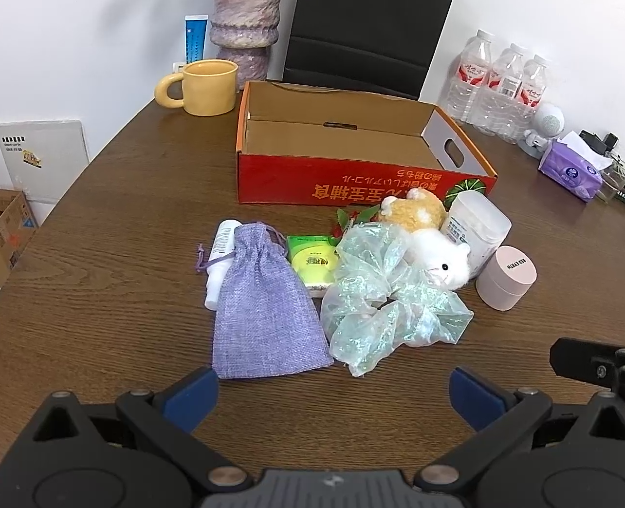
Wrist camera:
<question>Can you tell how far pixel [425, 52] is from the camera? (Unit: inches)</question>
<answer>21.6 in</answer>
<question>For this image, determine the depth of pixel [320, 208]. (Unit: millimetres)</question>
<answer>437 mm</answer>
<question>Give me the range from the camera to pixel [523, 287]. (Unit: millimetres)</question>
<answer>337 mm</answer>
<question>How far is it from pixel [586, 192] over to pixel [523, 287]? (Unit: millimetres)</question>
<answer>475 mm</answer>
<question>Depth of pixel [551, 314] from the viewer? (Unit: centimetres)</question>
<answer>37.7 cm</answer>
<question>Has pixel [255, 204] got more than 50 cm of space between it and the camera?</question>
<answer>no</answer>
